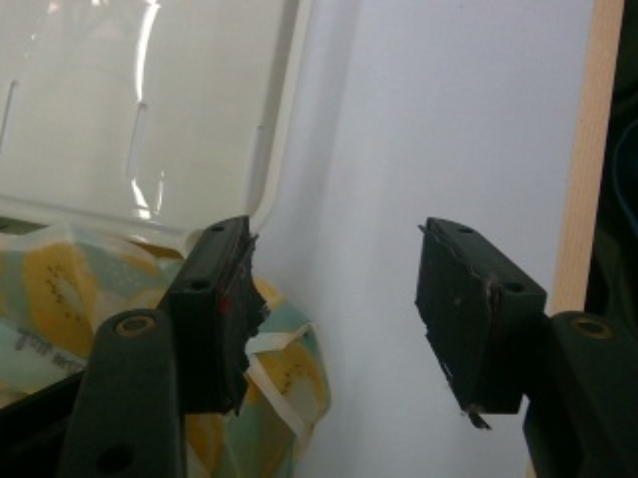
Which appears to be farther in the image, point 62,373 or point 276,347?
point 276,347

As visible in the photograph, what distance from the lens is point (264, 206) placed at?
0.19m

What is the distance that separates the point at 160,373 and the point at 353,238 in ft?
0.48

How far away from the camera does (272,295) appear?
0.598ft

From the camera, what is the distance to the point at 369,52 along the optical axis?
201mm

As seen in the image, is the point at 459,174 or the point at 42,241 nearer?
the point at 42,241

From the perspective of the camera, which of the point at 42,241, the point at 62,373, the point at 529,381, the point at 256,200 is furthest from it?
the point at 256,200

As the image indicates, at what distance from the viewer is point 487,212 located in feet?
0.65

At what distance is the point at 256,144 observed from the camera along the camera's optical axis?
0.639 ft

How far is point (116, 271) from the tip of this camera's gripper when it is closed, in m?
0.08

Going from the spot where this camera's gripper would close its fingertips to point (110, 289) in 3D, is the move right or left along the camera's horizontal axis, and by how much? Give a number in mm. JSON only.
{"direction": "left", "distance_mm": 71}

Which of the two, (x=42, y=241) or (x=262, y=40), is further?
(x=262, y=40)

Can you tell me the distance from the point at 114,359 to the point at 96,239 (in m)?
0.10

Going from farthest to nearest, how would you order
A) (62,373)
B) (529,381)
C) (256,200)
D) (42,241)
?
(256,200)
(42,241)
(62,373)
(529,381)

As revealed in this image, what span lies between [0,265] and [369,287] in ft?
0.48

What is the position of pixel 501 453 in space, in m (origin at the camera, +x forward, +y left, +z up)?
(0.196, -0.081, -0.096)

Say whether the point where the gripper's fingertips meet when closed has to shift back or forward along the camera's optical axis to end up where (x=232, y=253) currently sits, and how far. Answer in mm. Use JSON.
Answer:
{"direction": "back", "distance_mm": 24}

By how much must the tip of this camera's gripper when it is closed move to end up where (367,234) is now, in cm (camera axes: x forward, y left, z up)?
(8.4, -1.8, 1.0)

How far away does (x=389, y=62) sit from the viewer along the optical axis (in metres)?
0.20

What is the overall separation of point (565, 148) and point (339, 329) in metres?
0.13

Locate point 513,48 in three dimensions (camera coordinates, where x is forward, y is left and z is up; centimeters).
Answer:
(20.2, -8.9, 8.7)

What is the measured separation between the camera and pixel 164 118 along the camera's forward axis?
0.635 feet

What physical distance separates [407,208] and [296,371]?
8.7 centimetres

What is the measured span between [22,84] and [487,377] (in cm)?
22.5

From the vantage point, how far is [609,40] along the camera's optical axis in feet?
0.68

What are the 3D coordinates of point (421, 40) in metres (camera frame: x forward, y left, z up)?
(0.201, -0.047, 0.091)

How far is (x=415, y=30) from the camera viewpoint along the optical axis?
202 mm
